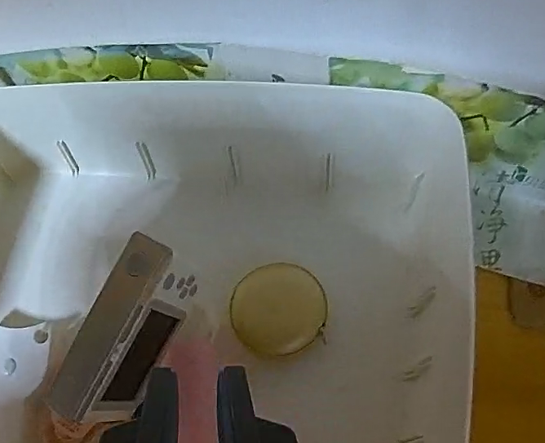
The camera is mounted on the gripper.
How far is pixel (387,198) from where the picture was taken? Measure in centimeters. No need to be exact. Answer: approximately 31 cm
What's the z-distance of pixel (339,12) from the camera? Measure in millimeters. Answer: approximately 221 mm
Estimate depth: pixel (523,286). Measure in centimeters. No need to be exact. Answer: approximately 28 cm
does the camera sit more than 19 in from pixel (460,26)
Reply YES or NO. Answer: NO
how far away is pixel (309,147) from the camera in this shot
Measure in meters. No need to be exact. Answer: approximately 0.29 m
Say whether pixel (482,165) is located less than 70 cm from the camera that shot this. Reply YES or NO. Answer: YES
